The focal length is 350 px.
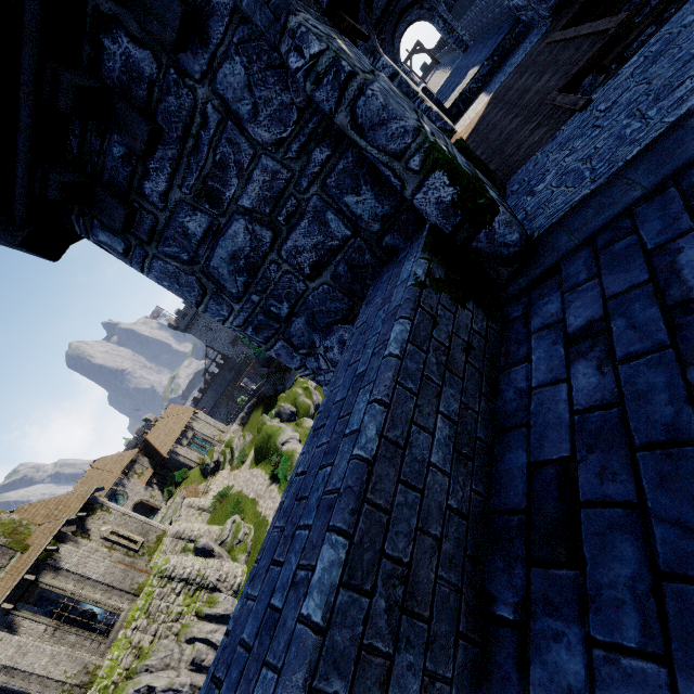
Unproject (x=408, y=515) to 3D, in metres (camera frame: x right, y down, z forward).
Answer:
(0.34, 0.94, 1.94)

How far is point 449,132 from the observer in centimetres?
955

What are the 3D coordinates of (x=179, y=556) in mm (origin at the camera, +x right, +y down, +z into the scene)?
(-10426, 13057, 21594)

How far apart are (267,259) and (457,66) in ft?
63.9

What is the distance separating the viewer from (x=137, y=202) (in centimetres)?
396

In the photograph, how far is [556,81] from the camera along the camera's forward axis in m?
5.57

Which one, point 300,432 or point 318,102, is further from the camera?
point 300,432

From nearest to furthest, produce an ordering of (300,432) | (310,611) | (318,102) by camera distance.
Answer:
1. (310,611)
2. (318,102)
3. (300,432)

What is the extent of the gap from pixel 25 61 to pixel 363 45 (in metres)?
8.54

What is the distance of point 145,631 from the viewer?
740 inches

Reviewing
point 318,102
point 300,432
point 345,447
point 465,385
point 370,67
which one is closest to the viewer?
point 345,447

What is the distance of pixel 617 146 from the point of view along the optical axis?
3244 mm

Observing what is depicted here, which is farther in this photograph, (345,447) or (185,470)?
(185,470)

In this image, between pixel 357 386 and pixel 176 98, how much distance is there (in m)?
3.20

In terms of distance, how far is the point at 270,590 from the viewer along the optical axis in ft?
6.25

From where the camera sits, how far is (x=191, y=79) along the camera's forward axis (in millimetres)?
3152

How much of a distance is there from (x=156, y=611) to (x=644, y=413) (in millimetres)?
25892

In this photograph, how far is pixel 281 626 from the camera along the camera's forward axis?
1630 mm

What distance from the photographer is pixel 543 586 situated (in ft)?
5.80

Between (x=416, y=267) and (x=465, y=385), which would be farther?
(x=416, y=267)

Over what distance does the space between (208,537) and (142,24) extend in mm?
27327

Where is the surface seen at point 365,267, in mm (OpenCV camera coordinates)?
(219, -921, 4012)

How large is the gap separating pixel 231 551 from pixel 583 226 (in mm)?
28039
